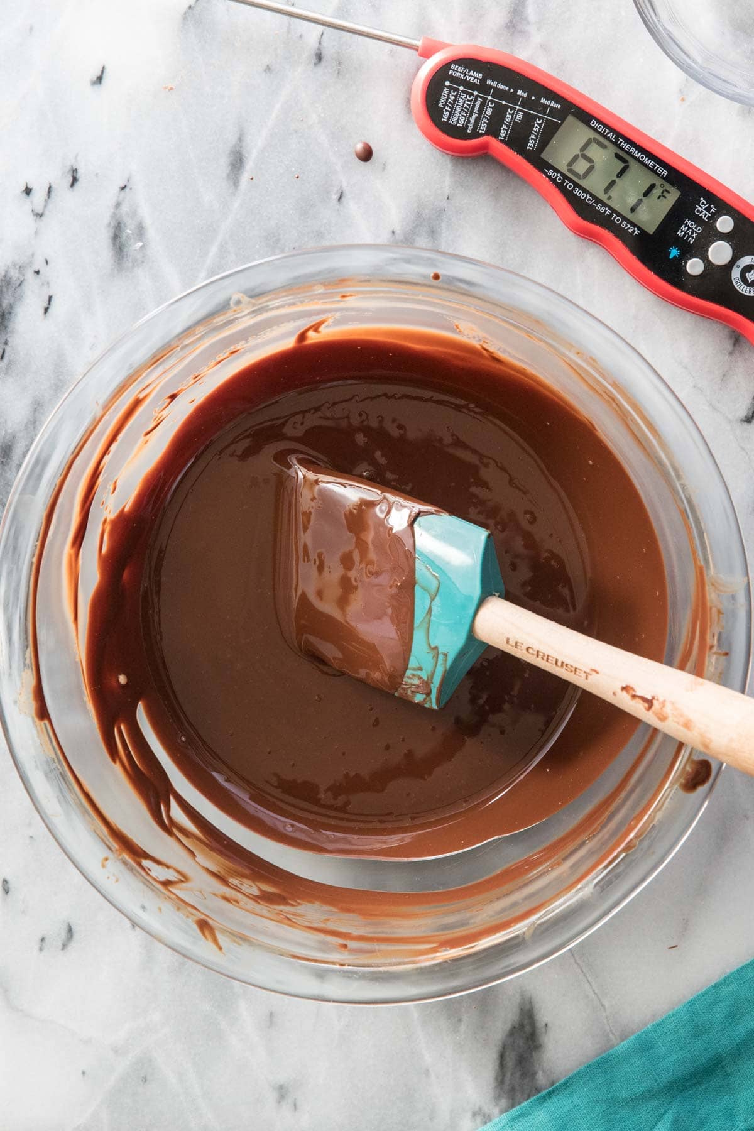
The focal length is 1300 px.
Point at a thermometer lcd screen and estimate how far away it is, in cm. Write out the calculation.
Location: (611, 173)
Endpoints: (555, 135), (667, 213)
Size in the image = sqrt((667 - 555)^2 + (213 - 135)^2) = 136 px
True size: about 3.6 cm
Distance = focal length * true size / size in the image = 1300 * 3.6 / 136 = 34.4 cm
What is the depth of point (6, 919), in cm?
35.7
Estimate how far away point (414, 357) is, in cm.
34.9
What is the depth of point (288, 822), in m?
0.358
